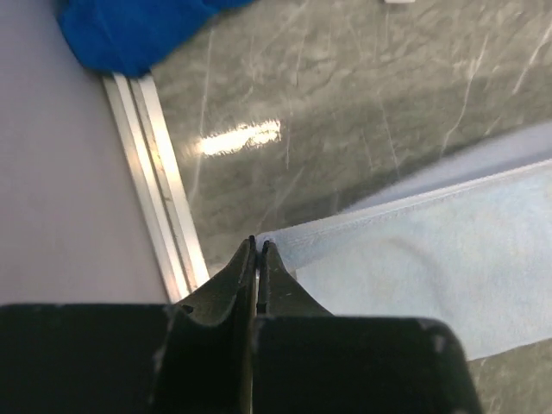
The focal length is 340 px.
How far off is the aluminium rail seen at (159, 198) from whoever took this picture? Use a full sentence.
The z-distance from the camera to the aluminium rail seen at (159, 198) is 12.3 inches.
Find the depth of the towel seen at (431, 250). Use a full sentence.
The estimated depth of the towel seen at (431, 250) from the camera is 12.0 inches.
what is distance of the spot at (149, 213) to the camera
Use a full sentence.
Seen from the camera, the spot at (149, 213) lies at a depth of 12.5 inches.
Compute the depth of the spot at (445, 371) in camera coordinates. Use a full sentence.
The spot at (445, 371) sits 1.2 inches from the camera.
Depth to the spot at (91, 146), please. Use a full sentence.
Looking through the camera, the spot at (91, 146) is about 10.2 inches away.
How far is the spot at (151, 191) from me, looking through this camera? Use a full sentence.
The distance between the lens and the spot at (151, 191) is 12.3 inches.
